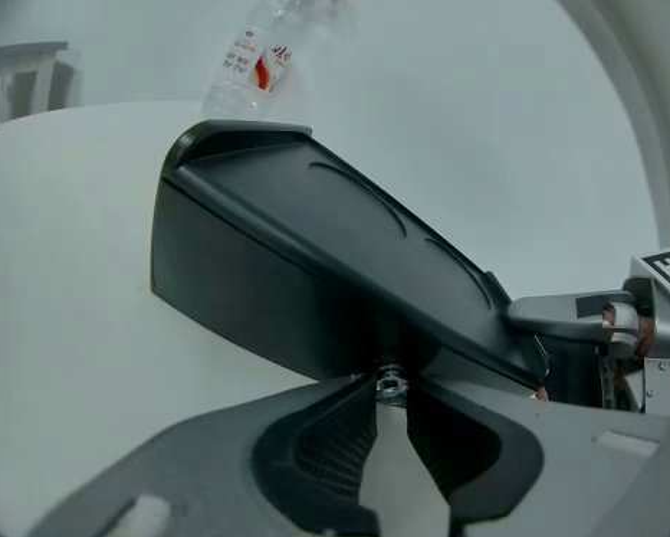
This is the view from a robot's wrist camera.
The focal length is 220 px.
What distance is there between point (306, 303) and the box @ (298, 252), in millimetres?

25

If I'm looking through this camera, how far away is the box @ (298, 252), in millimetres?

87

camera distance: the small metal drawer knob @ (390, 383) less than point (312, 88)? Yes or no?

yes

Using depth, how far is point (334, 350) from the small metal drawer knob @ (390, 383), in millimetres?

34

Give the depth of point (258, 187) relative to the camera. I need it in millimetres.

97

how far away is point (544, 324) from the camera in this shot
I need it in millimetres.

109

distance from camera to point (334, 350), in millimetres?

111

